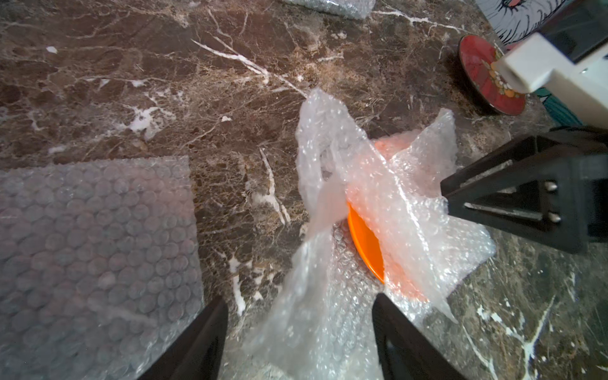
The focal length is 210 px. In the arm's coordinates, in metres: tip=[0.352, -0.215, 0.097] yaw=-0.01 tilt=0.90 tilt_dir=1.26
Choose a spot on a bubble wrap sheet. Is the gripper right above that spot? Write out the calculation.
Bubble wrap sheet: pixel (102, 284)
Spot straight below the gripper: (263, 292)
Gap right in the image ≈ -0.104 m
Gap up in the image ≈ 0.007 m
Image right, in the arm's axes = (cos(yaw), sin(yaw)) = (cos(-0.01), sin(-0.01)) = (1.000, -0.010)
Image up, in the arm's axes = (-sin(yaw), cos(yaw)) = (0.010, 1.000)
Move = gap right · image right + gap up · image up = -0.104 · (1.000, -0.010) + 0.007 · (0.010, 1.000) = (-0.104, 0.008) m
Target = tip + move = (0.352, -0.215) + (-0.104, 0.008) = (0.248, -0.207) m
Length of the move = √((-0.104)² + 0.008²) = 0.104 m
Lined up (within 0.02 m)? 0.104 ≥ 0.02, so no
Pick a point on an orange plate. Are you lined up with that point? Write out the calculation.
Orange plate: pixel (364, 238)
Spot straight below the gripper: (263, 292)
Gap right in the image ≈ 0.085 m
Gap up in the image ≈ 0.039 m
Image right, in the arm's axes = (cos(yaw), sin(yaw)) = (cos(-0.01), sin(-0.01)) = (1.000, -0.010)
Image up, in the arm's axes = (-sin(yaw), cos(yaw)) = (0.010, 1.000)
Move = gap right · image right + gap up · image up = 0.085 · (1.000, -0.010) + 0.039 · (0.010, 1.000) = (0.085, 0.038) m
Target = tip + move = (0.352, -0.215) + (0.085, 0.038) = (0.437, -0.177) m
Length of the move = √(0.085² + 0.038²) = 0.093 m
Lined up (within 0.02 m)? 0.093 ≥ 0.02, so no
